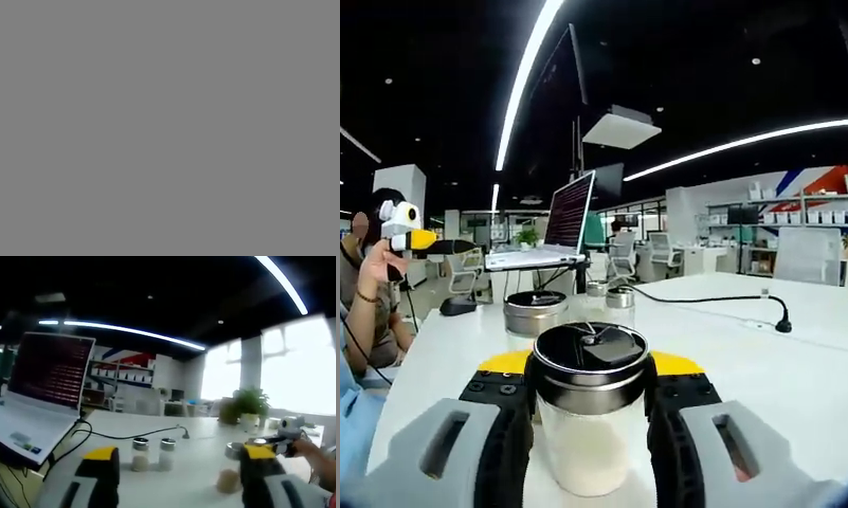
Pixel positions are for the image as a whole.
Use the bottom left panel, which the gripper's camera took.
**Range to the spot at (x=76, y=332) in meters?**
3.98 m

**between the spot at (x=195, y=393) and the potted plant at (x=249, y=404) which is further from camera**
The spot at (x=195, y=393)

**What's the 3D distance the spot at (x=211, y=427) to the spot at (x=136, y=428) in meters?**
0.57 m

